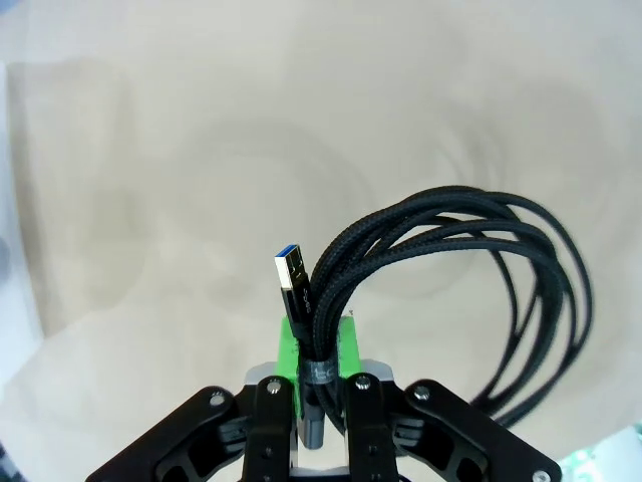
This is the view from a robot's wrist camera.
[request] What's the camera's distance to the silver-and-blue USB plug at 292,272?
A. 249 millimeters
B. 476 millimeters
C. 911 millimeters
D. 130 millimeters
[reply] D
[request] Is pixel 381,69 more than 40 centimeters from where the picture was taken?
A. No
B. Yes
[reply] A
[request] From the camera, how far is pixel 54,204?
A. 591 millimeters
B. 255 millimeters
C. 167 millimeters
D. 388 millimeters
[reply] B
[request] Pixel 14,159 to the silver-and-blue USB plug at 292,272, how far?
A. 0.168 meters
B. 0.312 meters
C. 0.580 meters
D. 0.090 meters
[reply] B
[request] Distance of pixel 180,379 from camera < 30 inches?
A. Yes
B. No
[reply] A
